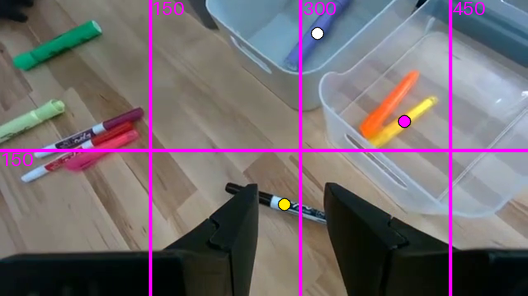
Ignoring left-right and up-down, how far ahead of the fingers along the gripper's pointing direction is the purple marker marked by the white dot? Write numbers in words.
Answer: twenty-three centimetres
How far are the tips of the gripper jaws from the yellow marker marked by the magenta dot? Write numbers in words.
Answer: nineteen centimetres
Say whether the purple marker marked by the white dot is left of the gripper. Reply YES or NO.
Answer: NO
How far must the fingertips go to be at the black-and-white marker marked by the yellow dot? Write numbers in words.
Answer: fourteen centimetres
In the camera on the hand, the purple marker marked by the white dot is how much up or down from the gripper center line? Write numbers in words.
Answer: seven centimetres up
